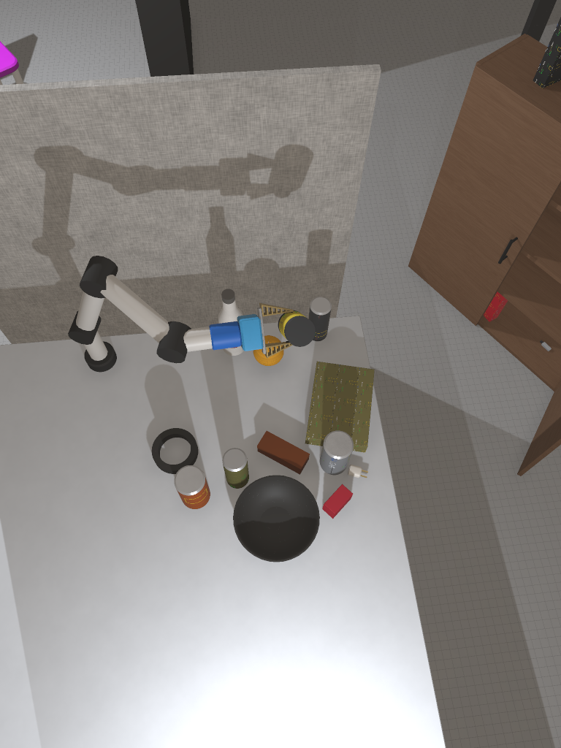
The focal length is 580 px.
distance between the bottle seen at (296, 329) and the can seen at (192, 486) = 0.40 meters
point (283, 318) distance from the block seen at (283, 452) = 0.34 meters
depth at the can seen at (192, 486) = 1.22 meters
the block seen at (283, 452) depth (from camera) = 1.35 meters
